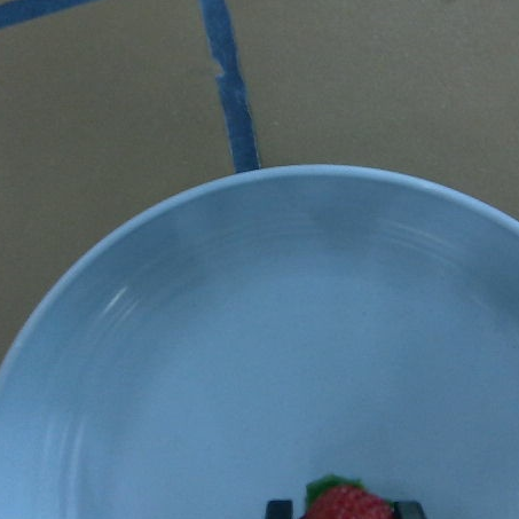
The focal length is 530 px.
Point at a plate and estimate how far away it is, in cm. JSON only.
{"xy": [286, 327], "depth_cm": 16.9}
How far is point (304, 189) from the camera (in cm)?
15.8
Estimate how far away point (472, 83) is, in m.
0.176
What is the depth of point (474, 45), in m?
0.177
